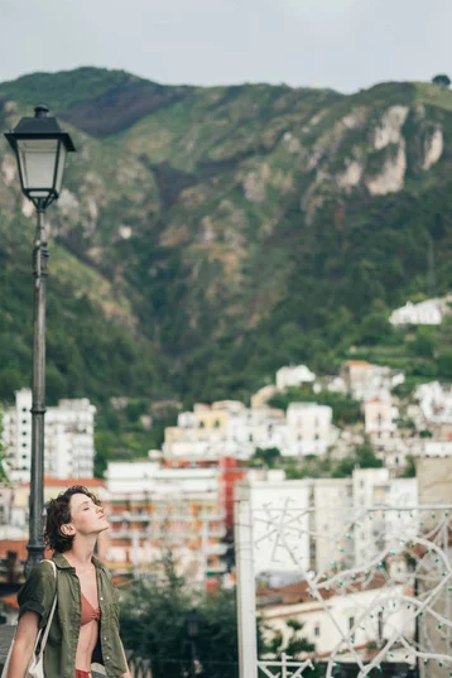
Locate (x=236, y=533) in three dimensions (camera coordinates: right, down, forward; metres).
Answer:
(0.07, 1.27, 8.61)

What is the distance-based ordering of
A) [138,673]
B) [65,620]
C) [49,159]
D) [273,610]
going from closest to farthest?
[65,620] → [49,159] → [138,673] → [273,610]

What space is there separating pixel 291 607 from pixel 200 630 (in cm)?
975

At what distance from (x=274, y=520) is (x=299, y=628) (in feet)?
75.8

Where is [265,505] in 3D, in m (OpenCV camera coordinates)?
(0.26, 1.09, 8.58)

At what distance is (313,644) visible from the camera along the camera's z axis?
94.7 feet

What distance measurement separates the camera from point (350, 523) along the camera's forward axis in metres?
8.63

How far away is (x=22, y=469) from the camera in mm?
77448

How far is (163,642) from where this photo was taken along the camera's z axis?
22886 millimetres

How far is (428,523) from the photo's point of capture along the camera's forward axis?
17.1 m

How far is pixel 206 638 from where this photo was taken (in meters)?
24.6

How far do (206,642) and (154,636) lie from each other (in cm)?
152

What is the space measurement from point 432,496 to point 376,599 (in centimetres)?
686

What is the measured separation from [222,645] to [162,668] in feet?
14.8

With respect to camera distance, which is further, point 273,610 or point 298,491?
point 298,491

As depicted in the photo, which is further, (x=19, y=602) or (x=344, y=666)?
(x=344, y=666)

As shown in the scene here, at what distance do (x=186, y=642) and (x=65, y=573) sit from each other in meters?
19.2

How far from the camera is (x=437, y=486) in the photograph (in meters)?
14.9

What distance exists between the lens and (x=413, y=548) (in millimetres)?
18056

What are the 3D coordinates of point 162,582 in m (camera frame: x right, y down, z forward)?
(-1.46, 5.58, 30.18)

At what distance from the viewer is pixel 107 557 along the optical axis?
6820cm

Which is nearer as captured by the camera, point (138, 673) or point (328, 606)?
point (328, 606)

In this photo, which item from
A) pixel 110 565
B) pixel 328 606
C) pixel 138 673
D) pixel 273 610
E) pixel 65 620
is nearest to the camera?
pixel 65 620
